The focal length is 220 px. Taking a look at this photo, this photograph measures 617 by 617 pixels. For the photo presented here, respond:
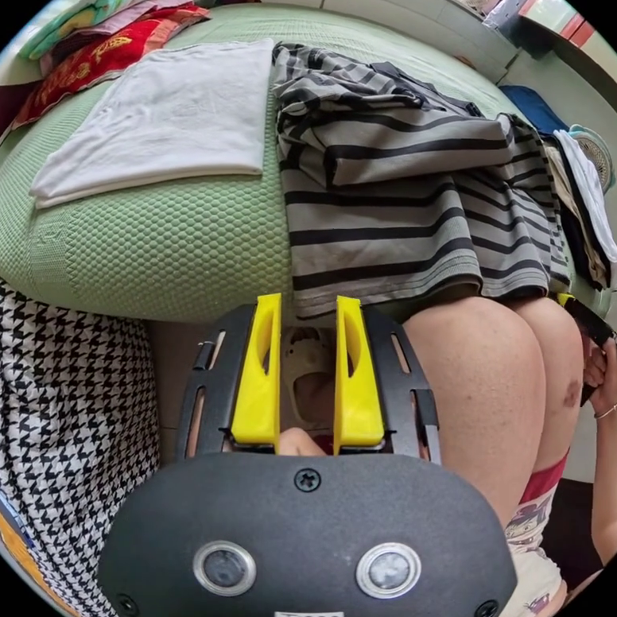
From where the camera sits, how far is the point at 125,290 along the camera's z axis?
17.5cm

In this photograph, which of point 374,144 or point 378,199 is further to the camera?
point 378,199

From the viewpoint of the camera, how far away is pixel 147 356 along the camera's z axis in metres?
0.488

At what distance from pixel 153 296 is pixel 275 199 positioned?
0.148 m

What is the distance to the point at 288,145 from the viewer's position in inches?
6.96

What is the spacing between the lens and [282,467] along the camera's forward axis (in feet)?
0.161

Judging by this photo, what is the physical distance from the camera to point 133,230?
0.163 m

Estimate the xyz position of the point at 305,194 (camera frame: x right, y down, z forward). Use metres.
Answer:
(-0.003, -0.105, 0.191)

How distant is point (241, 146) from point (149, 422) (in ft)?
2.168

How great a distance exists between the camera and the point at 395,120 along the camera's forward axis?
172 mm

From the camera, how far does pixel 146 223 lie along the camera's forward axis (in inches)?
6.49

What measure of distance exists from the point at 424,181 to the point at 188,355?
68.7 centimetres

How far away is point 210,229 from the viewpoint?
177mm

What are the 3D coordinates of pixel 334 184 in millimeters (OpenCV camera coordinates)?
(23, -112, 184)

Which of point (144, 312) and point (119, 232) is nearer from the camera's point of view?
point (119, 232)

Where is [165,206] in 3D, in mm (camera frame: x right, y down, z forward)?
(-131, -94, 168)

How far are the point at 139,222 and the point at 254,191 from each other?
0.113 metres

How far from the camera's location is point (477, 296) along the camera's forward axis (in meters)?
0.187

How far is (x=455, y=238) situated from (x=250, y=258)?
19.1 cm

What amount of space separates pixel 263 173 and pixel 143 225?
124mm
